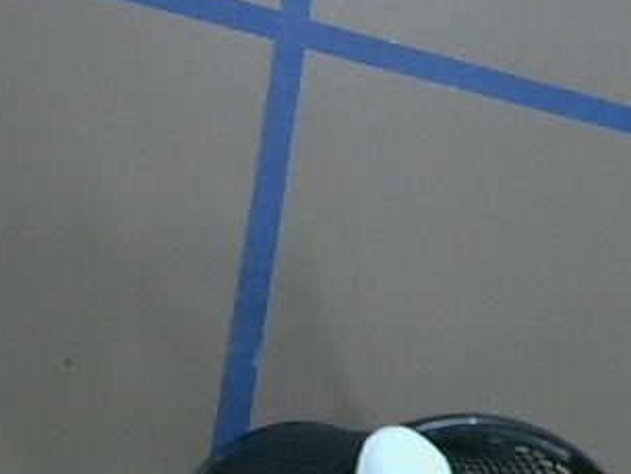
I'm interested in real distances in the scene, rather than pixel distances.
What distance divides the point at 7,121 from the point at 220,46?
0.069 meters

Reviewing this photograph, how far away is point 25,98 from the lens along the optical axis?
26.6cm

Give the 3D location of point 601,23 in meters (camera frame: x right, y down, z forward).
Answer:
(0.101, -0.076, 0.343)

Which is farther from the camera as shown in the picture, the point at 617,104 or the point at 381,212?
the point at 617,104

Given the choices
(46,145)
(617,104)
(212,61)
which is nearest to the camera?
(46,145)

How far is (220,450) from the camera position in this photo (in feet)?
0.874

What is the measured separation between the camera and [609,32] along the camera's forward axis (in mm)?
344

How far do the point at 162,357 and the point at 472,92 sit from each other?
0.136 meters

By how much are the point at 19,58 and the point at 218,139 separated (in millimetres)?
62

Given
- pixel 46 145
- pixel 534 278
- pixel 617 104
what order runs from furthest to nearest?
1. pixel 617 104
2. pixel 534 278
3. pixel 46 145

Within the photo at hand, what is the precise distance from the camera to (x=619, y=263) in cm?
33.0

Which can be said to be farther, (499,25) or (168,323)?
(499,25)

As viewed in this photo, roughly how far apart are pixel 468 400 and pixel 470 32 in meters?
0.121

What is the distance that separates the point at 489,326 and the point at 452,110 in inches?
2.78

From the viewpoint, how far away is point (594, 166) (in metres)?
0.332

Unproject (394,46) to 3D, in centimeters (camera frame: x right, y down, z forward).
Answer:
(2.6, -6.2, 31.2)

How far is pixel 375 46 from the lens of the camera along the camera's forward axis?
0.309m

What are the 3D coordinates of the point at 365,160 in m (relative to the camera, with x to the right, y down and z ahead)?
(0.016, -0.024, 0.302)

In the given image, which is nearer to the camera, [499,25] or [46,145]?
[46,145]

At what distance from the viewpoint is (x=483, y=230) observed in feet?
1.027

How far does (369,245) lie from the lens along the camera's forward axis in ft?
0.977

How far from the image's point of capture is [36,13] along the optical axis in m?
0.271

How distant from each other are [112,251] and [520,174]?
0.138 meters
